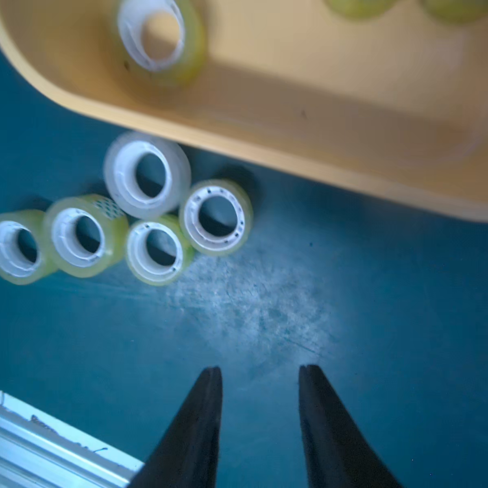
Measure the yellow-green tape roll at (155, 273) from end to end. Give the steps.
Real span ≈ 4.1 cm
Endpoints: (141, 220), (173, 280)
Apparent span = √((173 − 141)² + (280 − 220)²) = 68 px
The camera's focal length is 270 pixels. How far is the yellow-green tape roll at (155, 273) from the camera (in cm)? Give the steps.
Depth = focal length × real span / apparent span = 270 × 4.1 / 68 = 16.3 cm
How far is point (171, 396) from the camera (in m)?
0.211
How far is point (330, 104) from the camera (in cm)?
15.9
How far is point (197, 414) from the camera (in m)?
0.071
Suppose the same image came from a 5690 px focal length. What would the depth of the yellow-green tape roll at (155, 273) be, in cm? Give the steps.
Depth = focal length × real span / apparent span = 5690 × 4.1 / 68 = 343.1 cm
